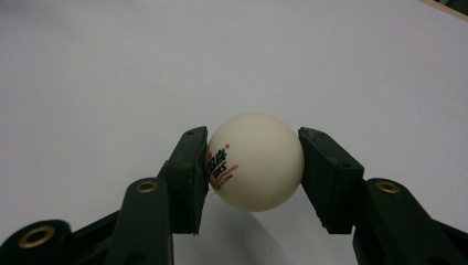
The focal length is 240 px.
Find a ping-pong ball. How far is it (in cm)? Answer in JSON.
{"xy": [254, 151], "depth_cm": 6.8}
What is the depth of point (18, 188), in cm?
12.5
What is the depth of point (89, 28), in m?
0.211
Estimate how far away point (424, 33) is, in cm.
26.8
